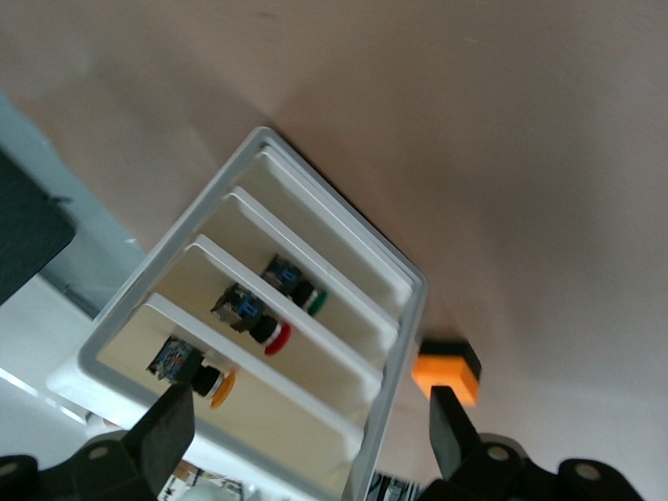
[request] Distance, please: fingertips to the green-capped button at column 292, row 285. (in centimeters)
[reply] 29.7 cm.
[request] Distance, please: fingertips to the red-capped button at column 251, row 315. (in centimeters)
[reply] 24.5 cm.
